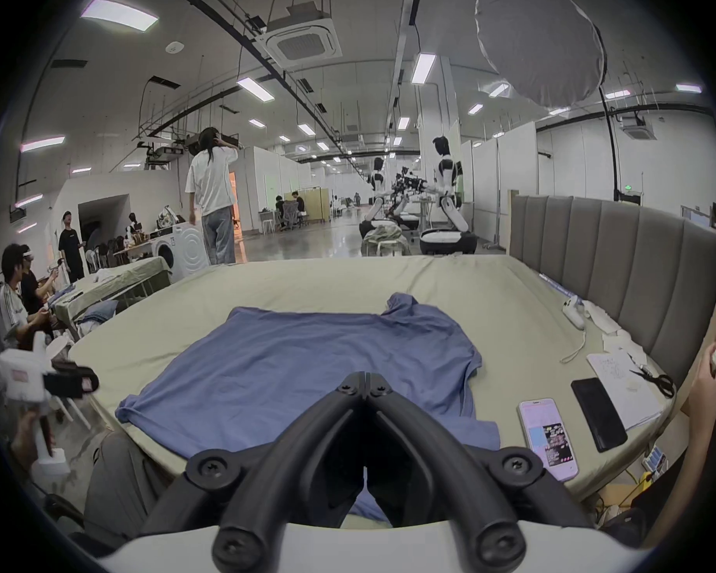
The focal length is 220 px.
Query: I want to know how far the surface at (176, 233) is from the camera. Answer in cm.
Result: 208.0 cm.
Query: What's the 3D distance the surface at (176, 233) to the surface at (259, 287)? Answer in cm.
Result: 231.4 cm.
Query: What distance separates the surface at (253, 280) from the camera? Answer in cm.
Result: 93.8 cm.
